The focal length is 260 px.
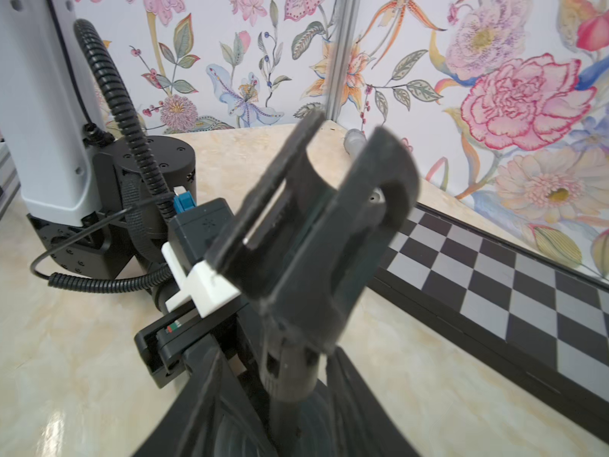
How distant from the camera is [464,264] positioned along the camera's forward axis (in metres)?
0.32

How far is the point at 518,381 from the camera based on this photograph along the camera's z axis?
0.855 feet

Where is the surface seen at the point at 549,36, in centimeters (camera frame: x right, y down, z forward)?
(32.8, -24.3, 38.1)

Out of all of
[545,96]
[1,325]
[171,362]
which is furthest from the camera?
[545,96]

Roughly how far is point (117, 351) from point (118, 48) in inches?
22.01

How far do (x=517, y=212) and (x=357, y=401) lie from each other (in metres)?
0.51

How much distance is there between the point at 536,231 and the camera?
1.445 feet

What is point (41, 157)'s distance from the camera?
15.7cm

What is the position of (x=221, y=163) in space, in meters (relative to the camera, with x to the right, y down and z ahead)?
(-0.169, -0.122, 0.494)

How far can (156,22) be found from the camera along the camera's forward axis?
480 millimetres

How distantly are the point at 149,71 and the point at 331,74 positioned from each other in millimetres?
470

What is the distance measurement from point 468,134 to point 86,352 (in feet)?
2.04

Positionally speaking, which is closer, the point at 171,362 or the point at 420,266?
the point at 171,362

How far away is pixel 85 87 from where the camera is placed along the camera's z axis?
0.16m

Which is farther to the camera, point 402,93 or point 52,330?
point 402,93

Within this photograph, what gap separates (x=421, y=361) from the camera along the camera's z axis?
0.27m

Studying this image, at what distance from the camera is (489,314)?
27.1 centimetres
